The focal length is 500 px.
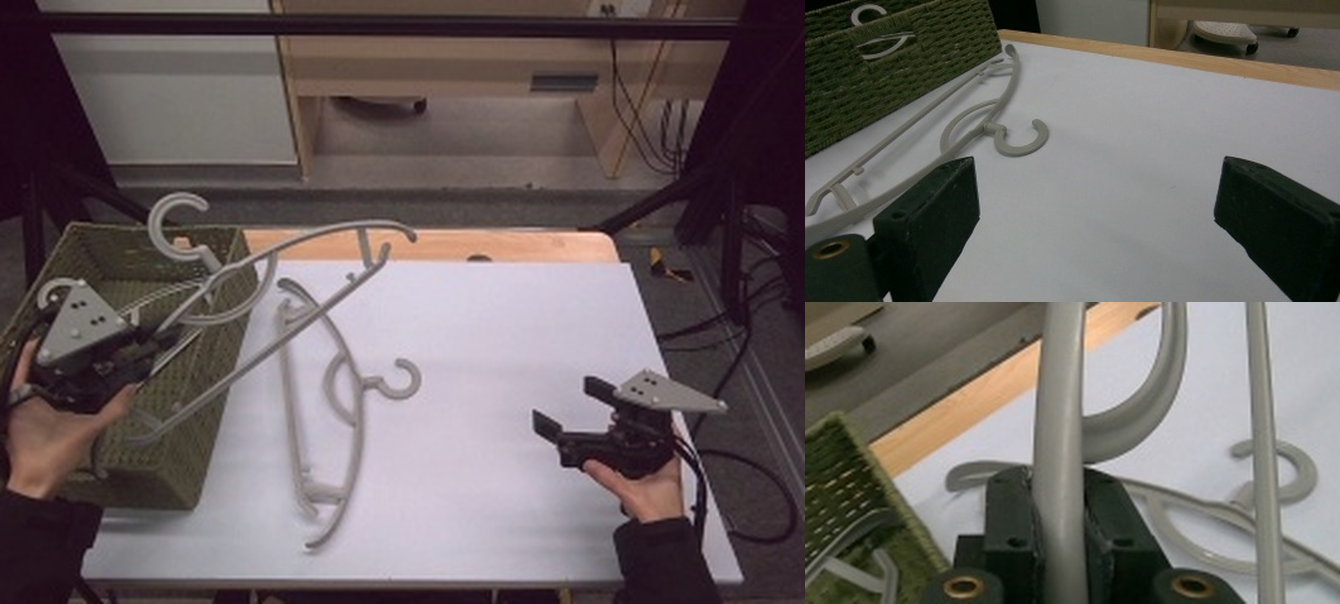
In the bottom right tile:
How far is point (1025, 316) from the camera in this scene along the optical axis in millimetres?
1784

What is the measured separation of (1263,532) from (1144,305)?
471 millimetres

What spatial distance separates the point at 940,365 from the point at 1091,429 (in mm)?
1617

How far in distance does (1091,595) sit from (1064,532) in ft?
0.041

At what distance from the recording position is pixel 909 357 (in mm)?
1720

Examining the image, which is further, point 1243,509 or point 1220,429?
point 1220,429

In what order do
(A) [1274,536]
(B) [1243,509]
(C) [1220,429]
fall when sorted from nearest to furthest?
1. (A) [1274,536]
2. (B) [1243,509]
3. (C) [1220,429]

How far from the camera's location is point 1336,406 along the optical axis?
435 millimetres

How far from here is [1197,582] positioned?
0.076 m

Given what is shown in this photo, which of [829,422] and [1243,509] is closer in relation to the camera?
[829,422]

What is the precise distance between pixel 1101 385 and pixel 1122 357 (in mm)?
46

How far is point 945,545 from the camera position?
1.262ft

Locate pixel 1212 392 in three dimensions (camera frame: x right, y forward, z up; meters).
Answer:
(0.122, 0.468, 0.053)

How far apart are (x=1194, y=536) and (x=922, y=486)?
0.235 m

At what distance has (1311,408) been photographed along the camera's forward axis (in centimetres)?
43.6

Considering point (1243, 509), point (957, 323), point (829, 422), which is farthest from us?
point (957, 323)

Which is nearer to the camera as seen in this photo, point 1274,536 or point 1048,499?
point 1048,499

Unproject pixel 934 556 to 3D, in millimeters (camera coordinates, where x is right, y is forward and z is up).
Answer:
(-69, 236, -52)

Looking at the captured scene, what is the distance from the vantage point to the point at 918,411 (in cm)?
149.8

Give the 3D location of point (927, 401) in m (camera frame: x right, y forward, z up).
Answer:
(-0.459, 1.523, 0.163)

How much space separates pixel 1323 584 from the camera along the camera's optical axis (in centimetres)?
32.6

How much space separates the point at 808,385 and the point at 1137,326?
1549mm

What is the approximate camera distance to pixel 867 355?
1781mm
